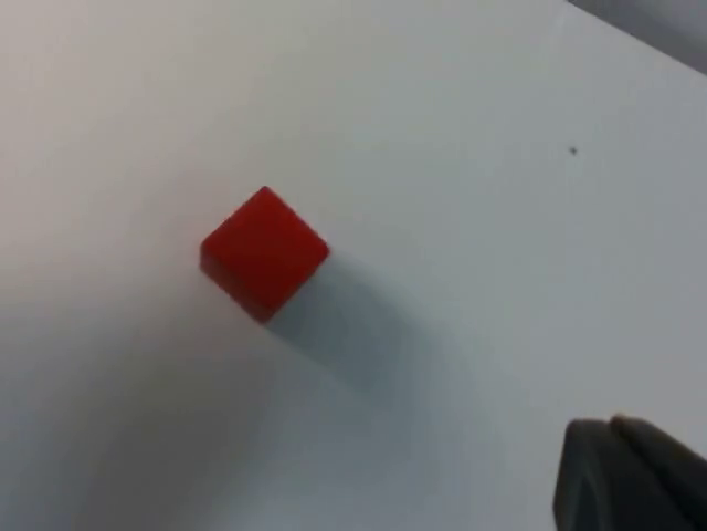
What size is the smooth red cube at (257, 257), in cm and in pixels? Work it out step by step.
Real span ≈ 5.9 cm
Opposite edges: (225, 290), (299, 217)
Span in the image = √((299 - 225)² + (290 - 217)²) = 104 px
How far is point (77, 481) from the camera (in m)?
0.34
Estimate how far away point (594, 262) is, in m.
0.44
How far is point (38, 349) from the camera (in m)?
0.35
